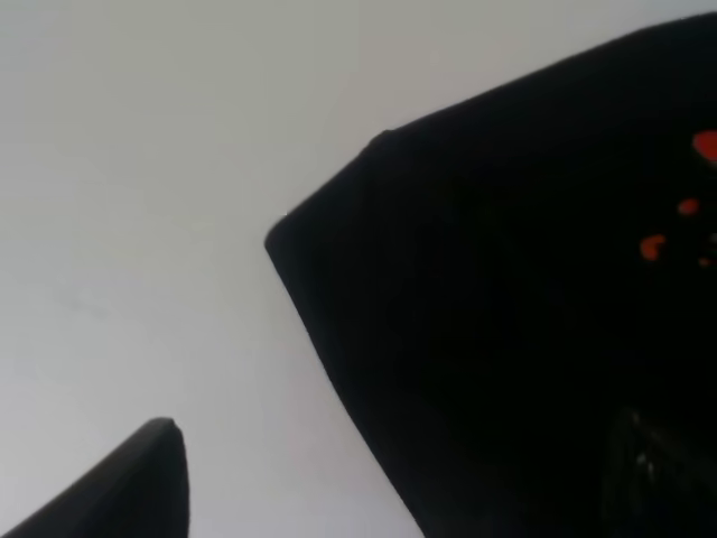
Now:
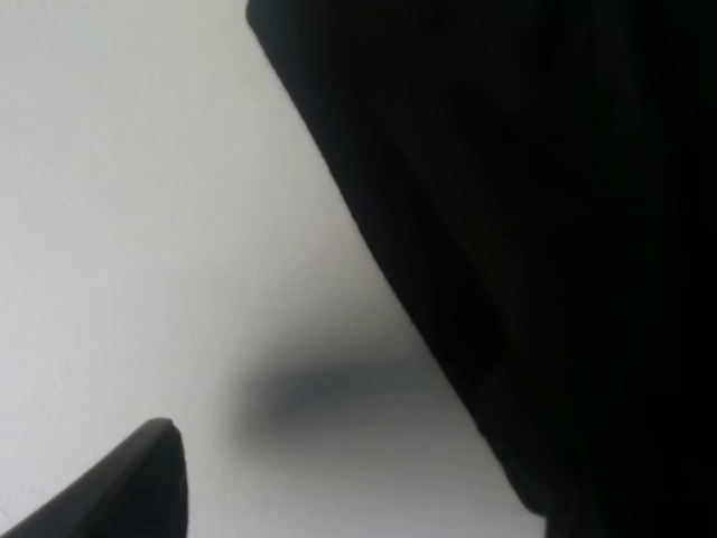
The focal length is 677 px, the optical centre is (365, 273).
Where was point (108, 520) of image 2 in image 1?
on the gripper
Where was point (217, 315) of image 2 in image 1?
[233, 435]
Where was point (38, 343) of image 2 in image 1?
hidden
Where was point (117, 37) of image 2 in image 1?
[178, 259]
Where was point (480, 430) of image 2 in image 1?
[418, 519]
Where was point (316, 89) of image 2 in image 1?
[299, 284]
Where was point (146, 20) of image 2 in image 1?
[196, 248]
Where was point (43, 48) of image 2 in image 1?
[133, 267]
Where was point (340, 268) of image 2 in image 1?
[316, 400]
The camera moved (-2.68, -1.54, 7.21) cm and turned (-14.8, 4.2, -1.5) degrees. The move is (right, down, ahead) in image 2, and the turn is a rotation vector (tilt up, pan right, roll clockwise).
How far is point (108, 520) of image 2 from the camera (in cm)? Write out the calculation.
In image 1: it moves with the camera, so can't triangulate
Depth: about 9.2 cm
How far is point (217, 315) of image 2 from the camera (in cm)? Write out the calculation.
In image 1: (233, 435)
Lens distortion: small
With the camera's turn undone = (233, 435) rotated by (14.8, -4.2, 1.5) degrees = (183, 254)
Shift in y = 254 - 315 = -61 px
Pixels from centre = 254 - 273 = -19 px
Depth = (focal length * move down - pixels from centre * move ahead) / shift = (677 * (-1.54) - (-19) * 7.21) / (-61) = (-1042.58 - (-136.99)) / (-61) = -905.59 / (-61) = 14.8 cm
